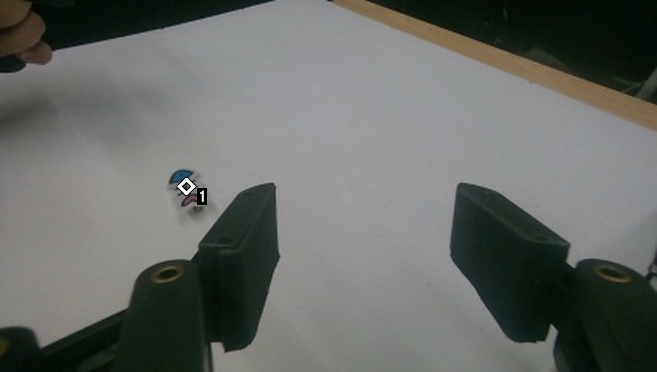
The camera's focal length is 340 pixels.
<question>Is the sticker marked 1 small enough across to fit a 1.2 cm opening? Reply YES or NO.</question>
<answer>NO</answer>
